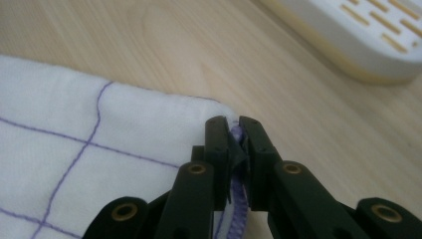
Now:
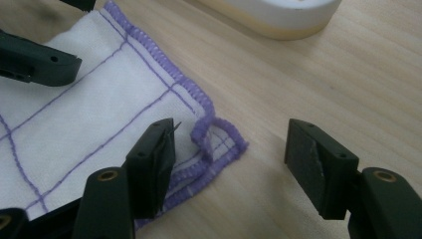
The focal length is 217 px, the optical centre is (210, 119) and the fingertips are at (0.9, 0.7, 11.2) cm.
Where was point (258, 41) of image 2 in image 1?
[339, 78]
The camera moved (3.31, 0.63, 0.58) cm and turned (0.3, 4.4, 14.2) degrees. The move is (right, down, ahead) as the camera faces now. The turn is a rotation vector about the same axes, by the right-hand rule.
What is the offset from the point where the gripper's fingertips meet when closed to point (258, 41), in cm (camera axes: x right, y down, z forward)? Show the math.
Match in image 1: (339, 78)
Lens distortion: small
Without the rotation = (339, 78) rotated by (-0.3, -4.4, -14.2) degrees = (304, 54)
Parallax in x = 304 - 258 = 46 px
Pixels from centre = 304 - 210 = 94 px
Depth = (focal length × move right - pixels from centre × move ahead) / parallax = (217 × 3.31 - 94 × 0.58) / 46 = (718.27 - 54.52) / 46 = 663.75 / 46 = 14.4 cm
Right of the camera = (x - centre x) × depth / focal length = (258 - 210) × 14.4 / 217 = 3.2 cm
Down from the camera = (y - centre y) × depth / focal length = (41 - 119) × 14.4 / 217 = -5.2 cm
From the fingertips = (right, down, depth) - fingertips = (3.2, -5.2, 14.4) - (0.9, 0.7, 11.2) = (2.3, -5.9, 3.2) cm
Would closing now pinch that exact spot? no
